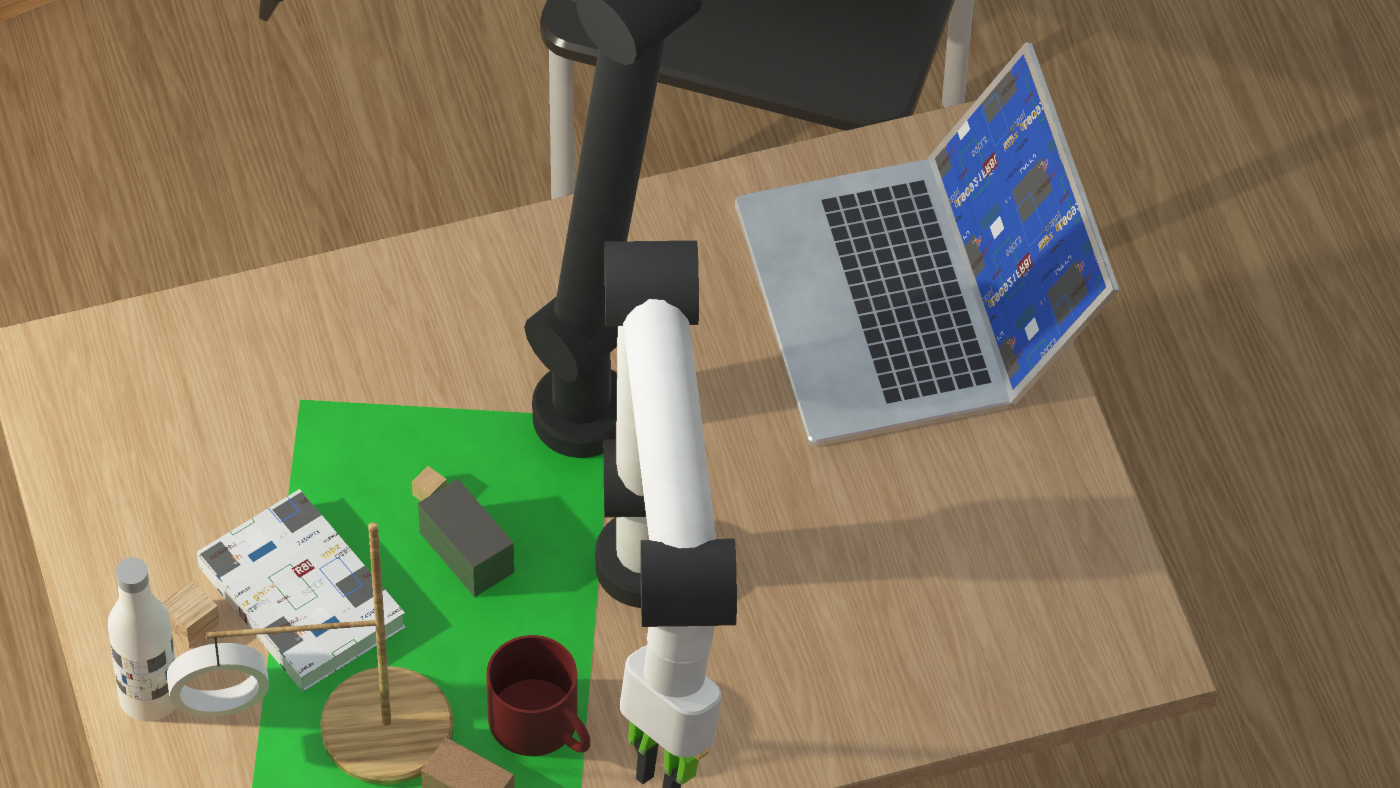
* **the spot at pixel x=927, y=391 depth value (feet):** 18.0
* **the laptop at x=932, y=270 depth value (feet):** 18.3
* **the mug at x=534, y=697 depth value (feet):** 17.4
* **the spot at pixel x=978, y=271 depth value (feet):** 18.2
